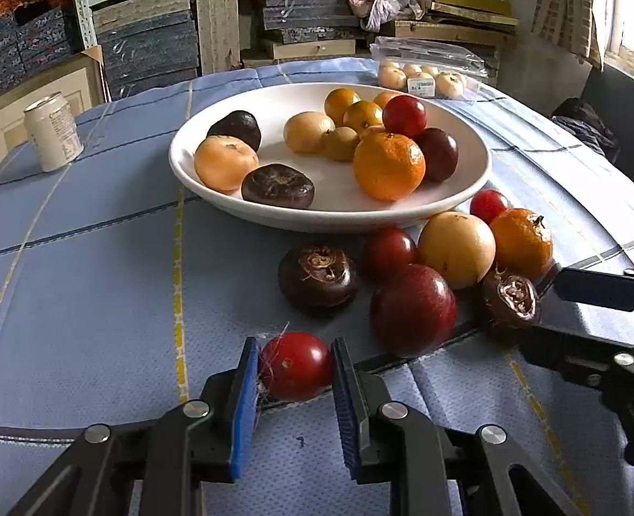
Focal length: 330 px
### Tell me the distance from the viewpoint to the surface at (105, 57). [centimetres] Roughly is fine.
It's about 92 centimetres away.

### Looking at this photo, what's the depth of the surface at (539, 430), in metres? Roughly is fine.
I'd estimate 0.12 metres.

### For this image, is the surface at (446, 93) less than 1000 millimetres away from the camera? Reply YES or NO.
YES

